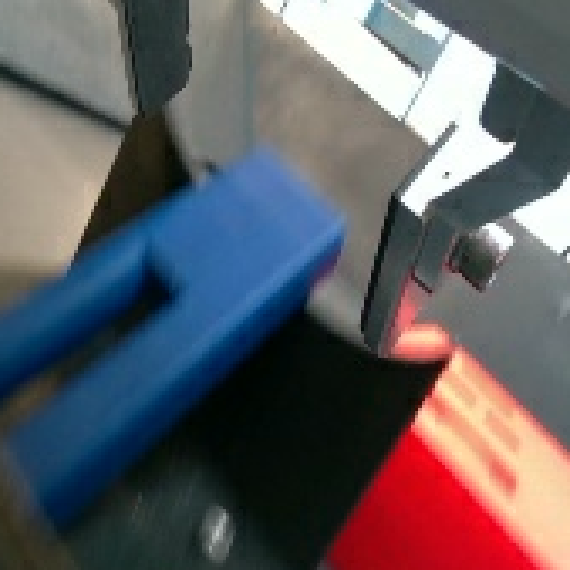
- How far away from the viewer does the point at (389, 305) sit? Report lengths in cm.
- It's about 12.6 cm away.
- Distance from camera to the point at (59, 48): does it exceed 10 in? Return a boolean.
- True
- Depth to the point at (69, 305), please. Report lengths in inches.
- The point at (69, 305) sits about 4.7 in away.
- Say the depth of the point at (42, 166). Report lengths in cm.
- Depth: 26.1 cm.
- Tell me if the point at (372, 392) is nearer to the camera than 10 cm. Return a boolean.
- False
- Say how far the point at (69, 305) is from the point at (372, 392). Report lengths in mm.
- The distance is about 81 mm.
